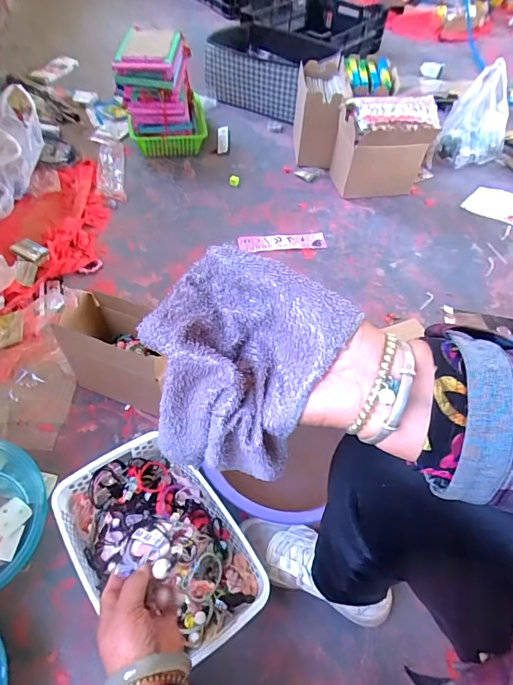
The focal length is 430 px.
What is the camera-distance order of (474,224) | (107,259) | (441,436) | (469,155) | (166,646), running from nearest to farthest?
(441,436)
(166,646)
(107,259)
(474,224)
(469,155)

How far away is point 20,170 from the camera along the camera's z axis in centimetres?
120.2

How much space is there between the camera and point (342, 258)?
44.75 inches

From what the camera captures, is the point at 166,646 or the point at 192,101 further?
the point at 192,101

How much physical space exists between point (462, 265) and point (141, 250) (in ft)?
2.81

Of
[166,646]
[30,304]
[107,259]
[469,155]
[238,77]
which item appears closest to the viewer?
[166,646]

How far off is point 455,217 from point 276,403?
1.25m

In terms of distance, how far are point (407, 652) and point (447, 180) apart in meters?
1.32

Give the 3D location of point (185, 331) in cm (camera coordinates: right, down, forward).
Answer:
(-4.3, -0.7, 26.1)

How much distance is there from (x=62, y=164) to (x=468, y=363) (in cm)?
143.2

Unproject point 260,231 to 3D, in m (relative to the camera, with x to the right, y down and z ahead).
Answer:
(0.011, -0.314, 1.209)

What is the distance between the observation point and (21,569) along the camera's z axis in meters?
0.61

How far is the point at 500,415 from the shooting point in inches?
9.07

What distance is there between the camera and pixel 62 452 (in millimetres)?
755

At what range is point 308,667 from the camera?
58.9 cm

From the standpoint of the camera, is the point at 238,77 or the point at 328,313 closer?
the point at 328,313

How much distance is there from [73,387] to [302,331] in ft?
2.29

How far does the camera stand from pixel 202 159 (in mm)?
1426

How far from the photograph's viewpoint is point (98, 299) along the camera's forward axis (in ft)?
2.58

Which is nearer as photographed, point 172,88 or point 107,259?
point 107,259

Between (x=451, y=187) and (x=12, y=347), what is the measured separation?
1.33 m

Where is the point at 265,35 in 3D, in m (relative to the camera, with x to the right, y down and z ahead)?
(0.041, -1.388, 1.942)

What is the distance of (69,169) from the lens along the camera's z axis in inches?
52.34
